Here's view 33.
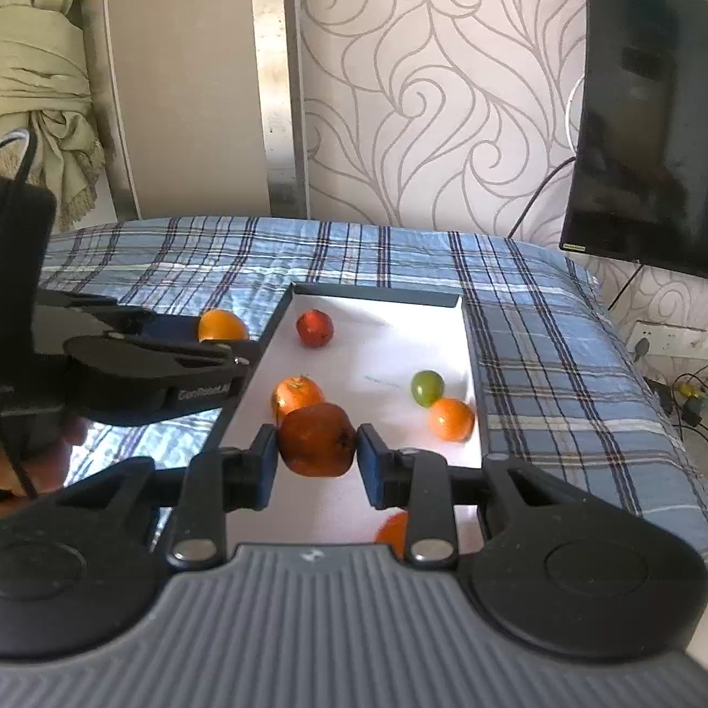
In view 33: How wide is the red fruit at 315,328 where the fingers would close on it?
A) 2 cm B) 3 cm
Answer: B) 3 cm
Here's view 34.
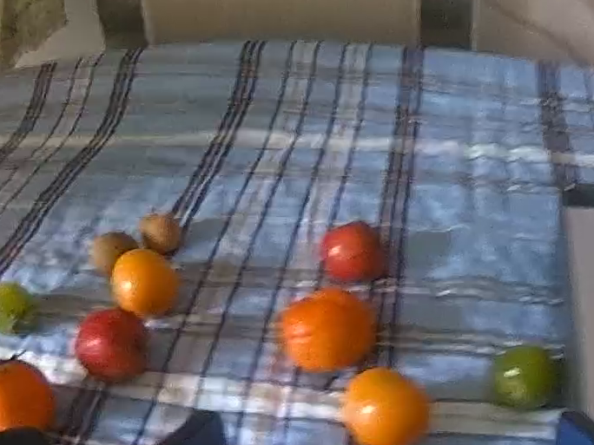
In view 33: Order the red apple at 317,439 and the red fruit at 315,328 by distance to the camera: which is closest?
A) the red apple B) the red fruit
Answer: A) the red apple
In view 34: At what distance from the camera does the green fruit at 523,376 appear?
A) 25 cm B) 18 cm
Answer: A) 25 cm
